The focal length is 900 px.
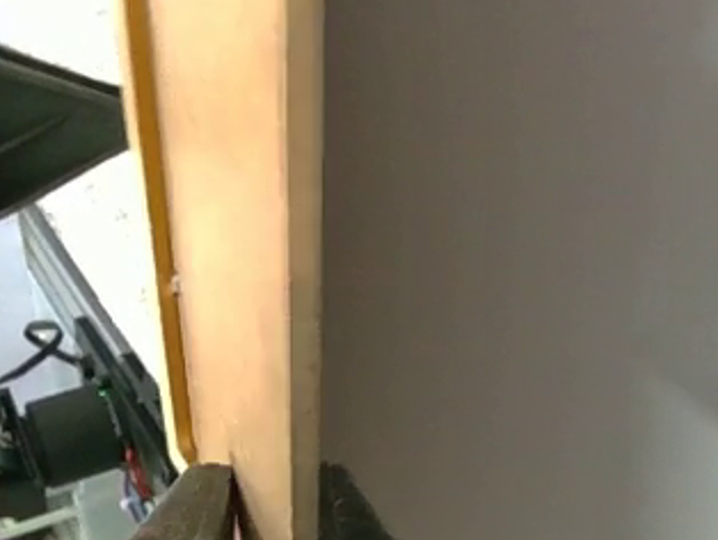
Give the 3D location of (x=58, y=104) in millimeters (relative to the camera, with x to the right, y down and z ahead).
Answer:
(-120, -65, 358)

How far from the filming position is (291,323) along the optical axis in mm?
95

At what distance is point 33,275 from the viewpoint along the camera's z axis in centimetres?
82.9

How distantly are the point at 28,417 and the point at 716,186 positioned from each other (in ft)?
1.705

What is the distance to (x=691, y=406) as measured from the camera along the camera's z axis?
0.170 m

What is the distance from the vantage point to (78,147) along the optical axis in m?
0.368

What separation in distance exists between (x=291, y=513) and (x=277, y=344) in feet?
0.066

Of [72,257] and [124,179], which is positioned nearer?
[124,179]

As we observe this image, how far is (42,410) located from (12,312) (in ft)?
1.033

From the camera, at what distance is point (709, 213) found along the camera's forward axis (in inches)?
6.13

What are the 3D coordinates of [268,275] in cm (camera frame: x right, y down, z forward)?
(-1.0, 0.1, 10.1)

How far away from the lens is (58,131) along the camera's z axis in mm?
362

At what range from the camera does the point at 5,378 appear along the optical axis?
611mm

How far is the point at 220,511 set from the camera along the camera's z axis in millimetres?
115

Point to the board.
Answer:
(220,154)

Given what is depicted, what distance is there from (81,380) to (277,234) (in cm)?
61.9
